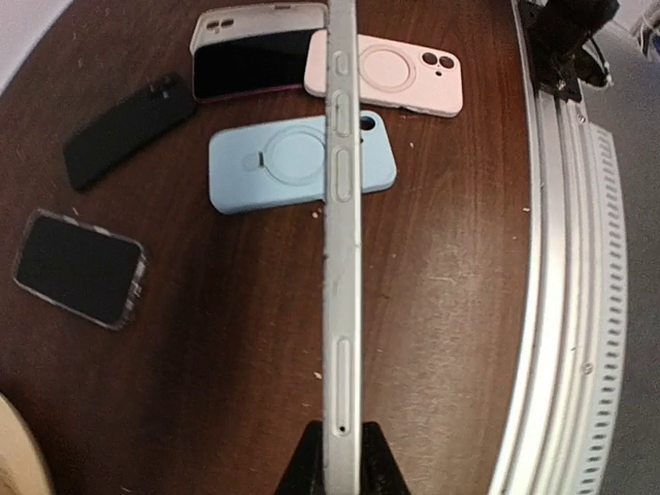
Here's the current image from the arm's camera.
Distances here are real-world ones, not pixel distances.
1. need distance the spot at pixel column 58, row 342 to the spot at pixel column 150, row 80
27.7 cm or so.
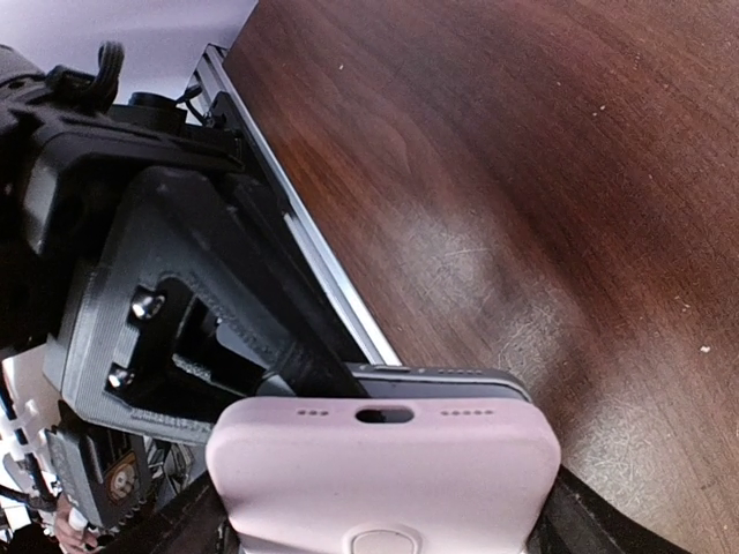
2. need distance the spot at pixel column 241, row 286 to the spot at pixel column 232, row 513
5.1 cm or so.
